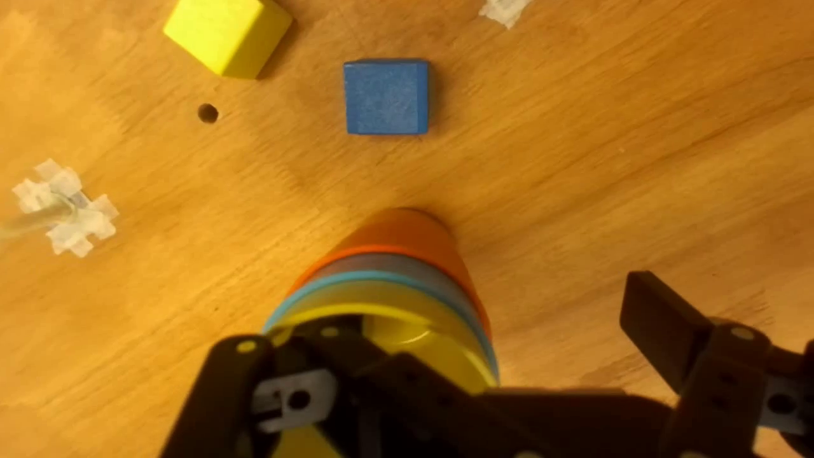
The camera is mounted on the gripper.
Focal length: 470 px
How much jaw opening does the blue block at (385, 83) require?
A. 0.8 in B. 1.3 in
B. 1.3 in
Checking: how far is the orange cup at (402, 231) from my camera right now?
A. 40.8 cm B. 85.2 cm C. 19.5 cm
C. 19.5 cm
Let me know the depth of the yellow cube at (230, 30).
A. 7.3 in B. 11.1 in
A. 7.3 in
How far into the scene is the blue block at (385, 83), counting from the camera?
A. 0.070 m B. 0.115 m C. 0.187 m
C. 0.187 m
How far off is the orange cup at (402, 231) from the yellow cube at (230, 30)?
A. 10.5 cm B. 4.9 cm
A. 10.5 cm
